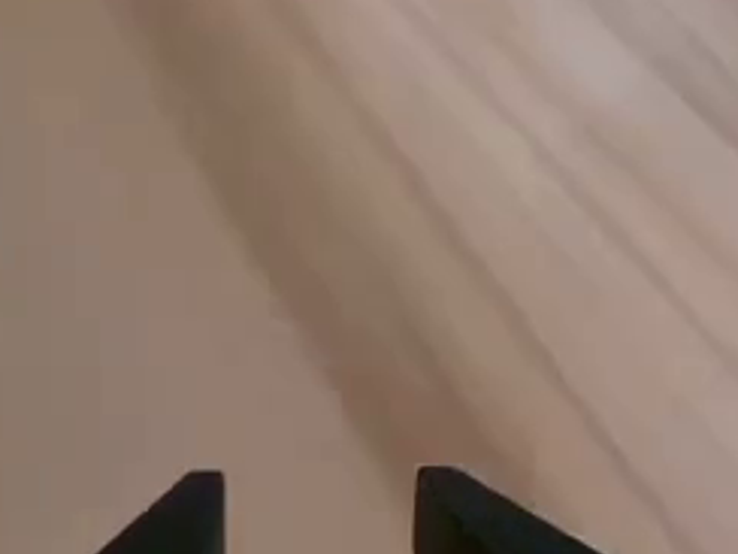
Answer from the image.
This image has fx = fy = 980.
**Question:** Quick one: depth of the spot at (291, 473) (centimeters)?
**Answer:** 20.2

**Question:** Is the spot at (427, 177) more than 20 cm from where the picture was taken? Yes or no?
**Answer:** Yes.

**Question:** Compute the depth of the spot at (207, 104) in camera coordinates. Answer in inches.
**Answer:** 10.4

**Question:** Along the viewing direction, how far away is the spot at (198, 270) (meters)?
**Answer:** 0.229

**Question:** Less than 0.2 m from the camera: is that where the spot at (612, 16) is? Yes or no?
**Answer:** No.

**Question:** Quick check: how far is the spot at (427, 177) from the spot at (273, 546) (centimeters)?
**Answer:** 11.2

